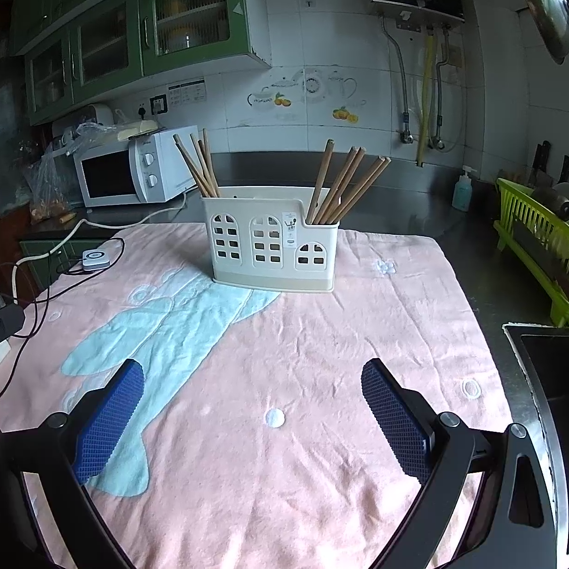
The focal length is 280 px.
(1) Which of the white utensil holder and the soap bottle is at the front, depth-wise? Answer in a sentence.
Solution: Between the white utensil holder and the soap bottle, the one closer to the camera is the white utensil holder.
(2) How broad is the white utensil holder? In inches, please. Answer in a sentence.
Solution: Measured across, the white utensil holder comes to 7 inches.
